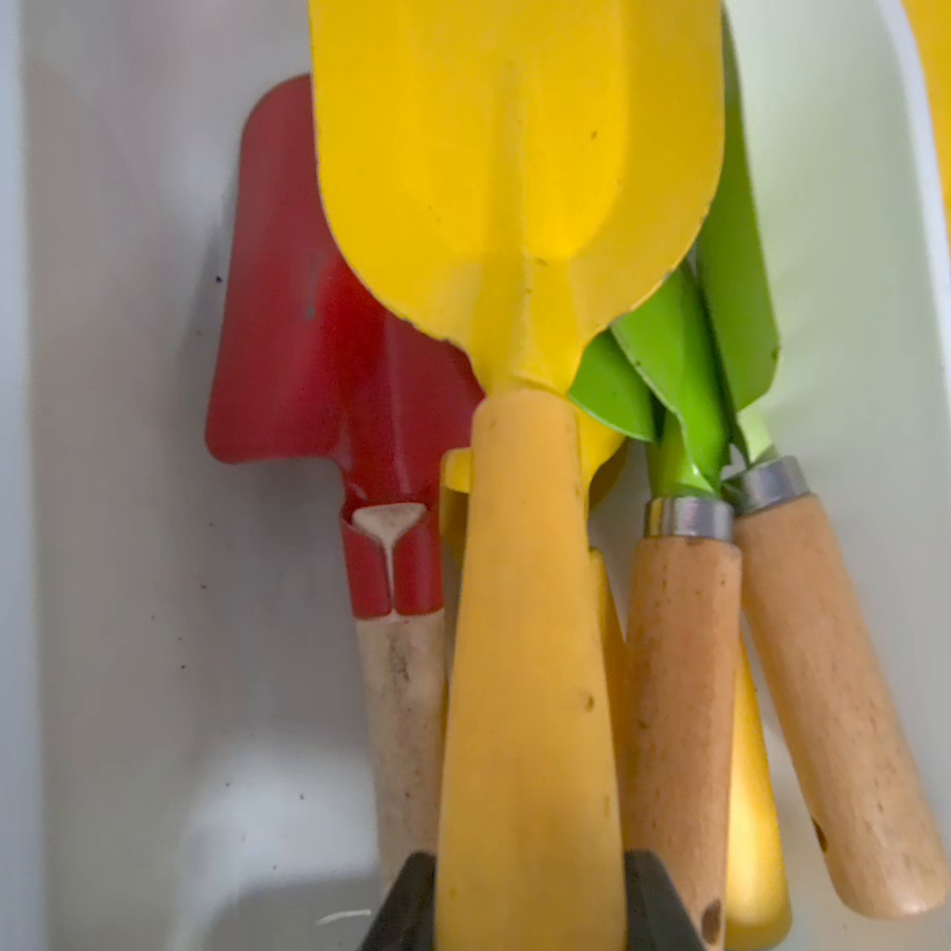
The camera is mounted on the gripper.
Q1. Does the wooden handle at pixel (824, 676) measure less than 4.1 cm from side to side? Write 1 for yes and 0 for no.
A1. 1

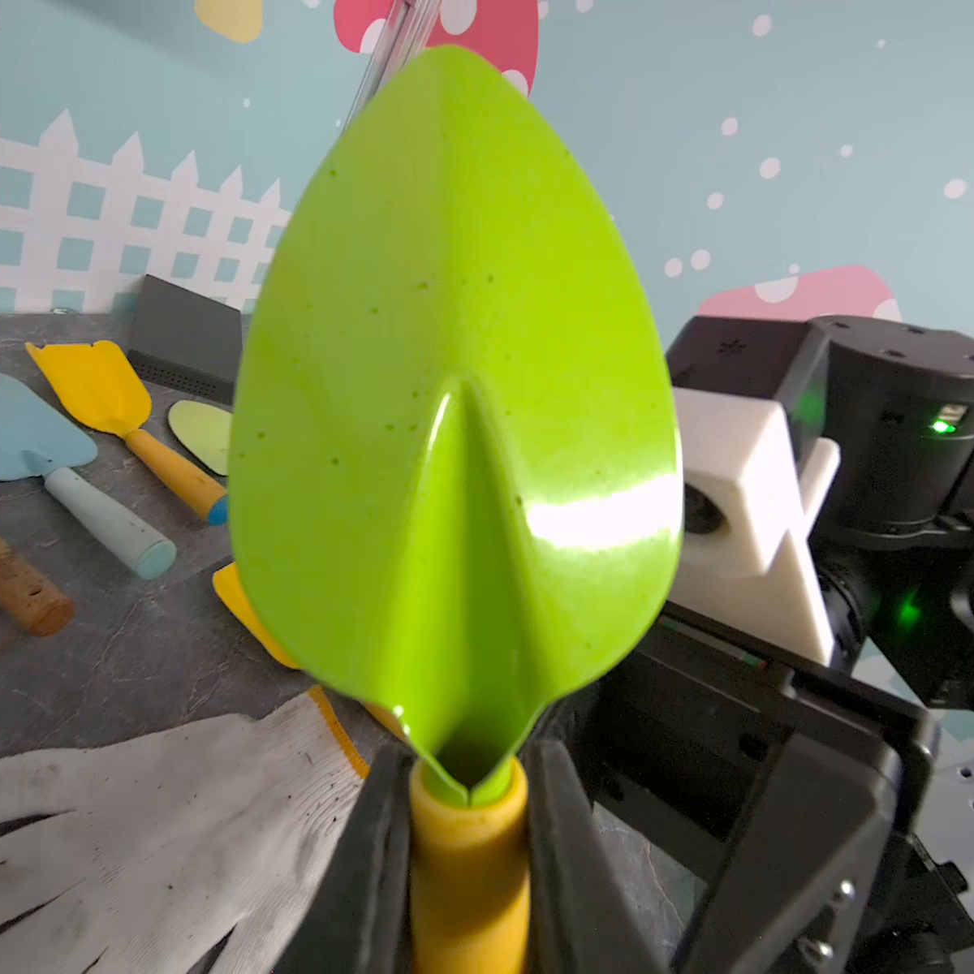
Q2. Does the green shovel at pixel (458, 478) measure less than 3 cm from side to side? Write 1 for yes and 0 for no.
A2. 0

